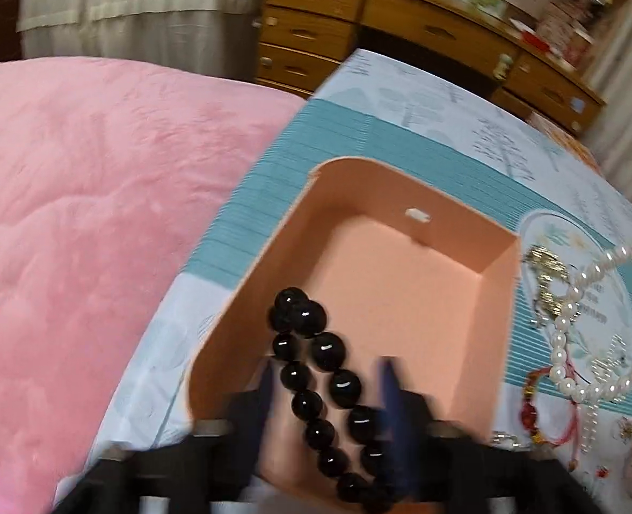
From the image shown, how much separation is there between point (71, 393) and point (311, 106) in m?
0.36

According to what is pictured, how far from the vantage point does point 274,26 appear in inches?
37.08

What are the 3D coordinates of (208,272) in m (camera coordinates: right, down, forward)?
(-0.063, 0.009, 0.188)

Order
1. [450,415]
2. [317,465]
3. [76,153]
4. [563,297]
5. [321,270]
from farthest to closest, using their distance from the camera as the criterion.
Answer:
1. [76,153]
2. [563,297]
3. [321,270]
4. [450,415]
5. [317,465]

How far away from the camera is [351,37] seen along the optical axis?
0.91 meters

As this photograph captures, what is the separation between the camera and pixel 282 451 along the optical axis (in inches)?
5.29

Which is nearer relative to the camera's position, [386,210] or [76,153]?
[386,210]

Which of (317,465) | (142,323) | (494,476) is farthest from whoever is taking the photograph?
(142,323)

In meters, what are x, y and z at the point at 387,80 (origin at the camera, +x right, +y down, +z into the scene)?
(0.090, -0.228, 0.375)

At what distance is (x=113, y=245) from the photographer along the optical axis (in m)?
0.33

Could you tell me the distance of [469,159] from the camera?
306 mm

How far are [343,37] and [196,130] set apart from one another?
75.9 cm

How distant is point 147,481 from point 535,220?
0.35 metres

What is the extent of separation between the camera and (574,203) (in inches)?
12.61

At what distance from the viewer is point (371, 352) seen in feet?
0.57

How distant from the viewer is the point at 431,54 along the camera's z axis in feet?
2.83

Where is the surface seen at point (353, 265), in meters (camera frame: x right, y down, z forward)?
(0.023, 0.005, 0.203)

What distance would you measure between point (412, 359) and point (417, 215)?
0.09 metres

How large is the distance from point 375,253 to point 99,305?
0.28 meters

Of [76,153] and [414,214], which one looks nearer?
[414,214]

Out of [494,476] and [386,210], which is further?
[386,210]

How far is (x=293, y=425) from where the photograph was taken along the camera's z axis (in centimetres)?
14.3

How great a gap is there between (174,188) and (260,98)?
0.25m
